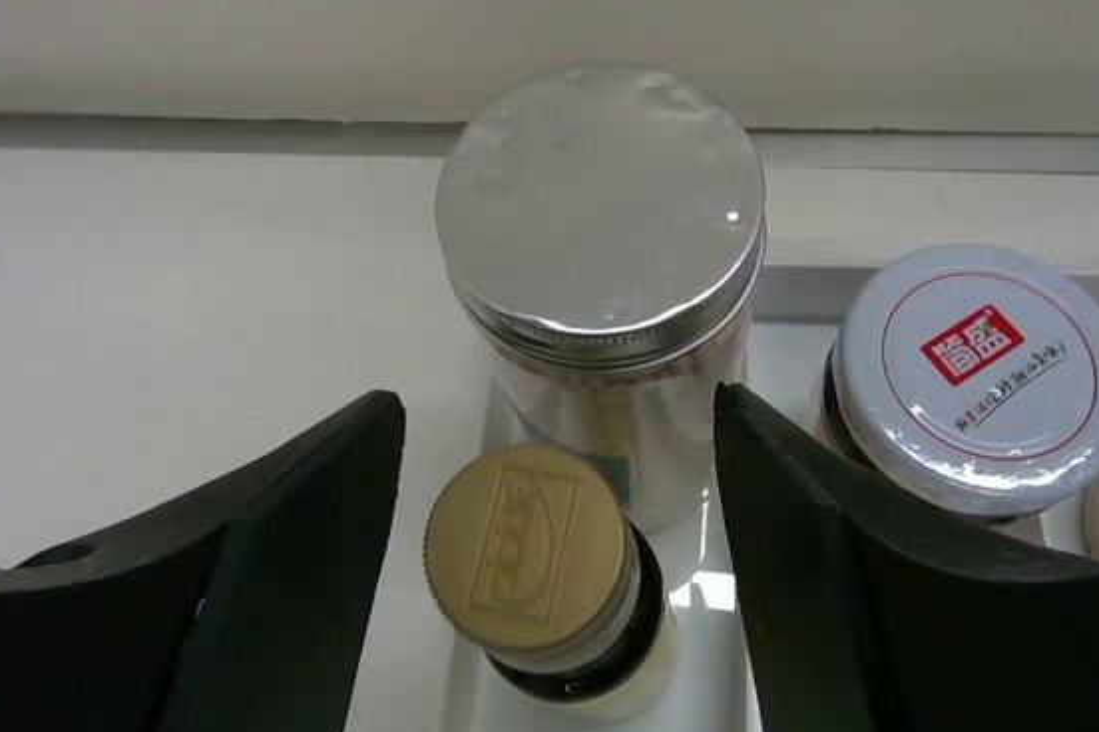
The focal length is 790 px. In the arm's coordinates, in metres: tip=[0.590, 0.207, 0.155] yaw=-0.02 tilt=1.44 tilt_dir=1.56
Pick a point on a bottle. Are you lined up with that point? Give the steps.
Bottle: pixel (602, 225)
Going straight down, the gripper lands at: (557, 403)
Offset right in the image ≈ 0.012 m
Offset up in the image ≈ 0.017 m
Image right, in the arm's axes = (cos(yaw), sin(yaw)) = (cos(-0.02), sin(-0.02)) = (1.000, -0.020)
Image up, in the arm's axes = (-sin(yaw), cos(yaw)) = (0.020, 1.000)
Move = offset right × image right + offset up × image up = 0.012 × (1.000, -0.020) + 0.017 × (0.020, 1.000) = (0.012, 0.017) m
Target = tip + move = (0.590, 0.207) + (0.012, 0.017) = (0.602, 0.224) m
Distance to move = √(0.012² + 0.017²) = 0.021 m
Lined up (within 0.02 m)? 0.021 ≥ 0.02, so no
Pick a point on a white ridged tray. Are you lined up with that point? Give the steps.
White ridged tray: pixel (703, 729)
Going straight down, the gripper lands at: (557, 403)
Offset right in the image ≈ 0.028 m
Offset up in the image ≈ -0.047 m
Image right, in the arm's axes = (cos(yaw), sin(yaw)) = (cos(-0.02), sin(-0.02)) = (1.000, -0.020)
Image up, in the arm's axes = (-sin(yaw), cos(yaw)) = (0.020, 1.000)
Move = offset right × image right + offset up × image up = 0.028 × (1.000, -0.020) + (-0.047) × (0.020, 1.000) = (0.027, -0.048) m
Target = tip + move = (0.590, 0.207) + (0.027, -0.048) = (0.617, 0.159) m
Distance to move = √(0.027² + (-0.048)²) = 0.055 m
Lined up (within 0.02 m)? 0.055 ≥ 0.02, so no
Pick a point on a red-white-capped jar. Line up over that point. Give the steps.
Red-white-capped jar: pixel (976, 380)
Going straight down, the gripper lands at: (557, 403)
Offset right in the image ≈ 0.088 m
Offset up in the image ≈ 0.011 m
Image right, in the arm's axes = (cos(yaw), sin(yaw)) = (cos(-0.02), sin(-0.02)) = (1.000, -0.020)
Image up, in the arm's axes = (-sin(yaw), cos(yaw)) = (0.020, 1.000)
Move = offset right × image right + offset up × image up = 0.088 × (1.000, -0.020) + 0.011 × (0.020, 1.000) = (0.088, 0.009) m
Target = tip + move = (0.590, 0.207) + (0.088, 0.009) = (0.678, 0.216) m
Distance to move = √(0.088² + 0.009²) = 0.088 m
Lined up to begin with (within 0.02 m)? 0.088 ≥ 0.02, so no
